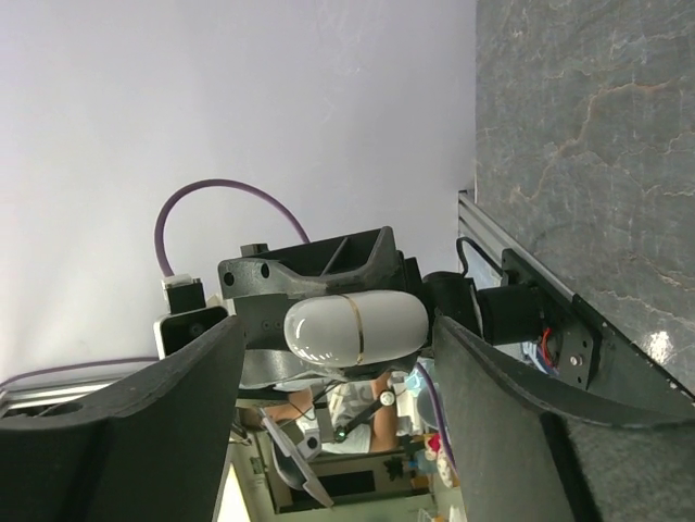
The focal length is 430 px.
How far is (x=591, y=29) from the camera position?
322 millimetres

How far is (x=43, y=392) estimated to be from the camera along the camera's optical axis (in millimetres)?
811

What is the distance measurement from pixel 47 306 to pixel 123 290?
14.6 centimetres

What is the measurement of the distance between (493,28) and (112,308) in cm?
76.0

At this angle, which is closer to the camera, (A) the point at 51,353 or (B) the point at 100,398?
(B) the point at 100,398

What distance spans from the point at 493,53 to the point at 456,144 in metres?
0.19

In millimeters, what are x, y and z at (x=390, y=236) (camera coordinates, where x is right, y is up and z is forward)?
(22, 12, 206)

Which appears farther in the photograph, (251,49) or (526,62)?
(251,49)

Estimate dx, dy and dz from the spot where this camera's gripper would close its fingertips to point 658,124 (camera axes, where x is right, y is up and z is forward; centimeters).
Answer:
(20.2, 10.8, 11.9)

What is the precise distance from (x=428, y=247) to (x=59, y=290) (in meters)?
0.67

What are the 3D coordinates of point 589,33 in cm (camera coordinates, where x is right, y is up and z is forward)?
(18.9, 17.7, 32.5)

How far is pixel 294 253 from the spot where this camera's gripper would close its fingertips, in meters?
0.09

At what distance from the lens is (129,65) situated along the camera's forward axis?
0.62 meters

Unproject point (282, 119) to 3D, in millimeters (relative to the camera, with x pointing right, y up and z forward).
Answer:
(-98, 222, 660)

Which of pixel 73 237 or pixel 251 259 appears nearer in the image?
pixel 251 259

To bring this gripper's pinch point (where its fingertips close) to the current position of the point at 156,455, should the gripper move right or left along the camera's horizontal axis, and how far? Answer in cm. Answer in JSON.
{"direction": "left", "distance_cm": 3.1}

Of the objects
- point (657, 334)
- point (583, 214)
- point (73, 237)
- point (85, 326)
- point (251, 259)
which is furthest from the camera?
point (85, 326)

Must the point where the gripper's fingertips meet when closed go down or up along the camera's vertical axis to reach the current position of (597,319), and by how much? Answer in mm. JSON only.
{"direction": "down", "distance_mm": 29}

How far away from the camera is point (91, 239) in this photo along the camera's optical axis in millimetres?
722

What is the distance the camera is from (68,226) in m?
0.71

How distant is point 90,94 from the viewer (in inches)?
24.72

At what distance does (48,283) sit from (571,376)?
82.7 centimetres

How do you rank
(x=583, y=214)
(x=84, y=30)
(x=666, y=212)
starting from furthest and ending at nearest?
(x=84, y=30) > (x=583, y=214) > (x=666, y=212)

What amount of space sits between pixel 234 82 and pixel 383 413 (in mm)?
1192

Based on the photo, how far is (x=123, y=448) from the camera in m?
0.06

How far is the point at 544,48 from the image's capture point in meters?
0.39

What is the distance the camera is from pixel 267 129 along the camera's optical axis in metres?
0.67
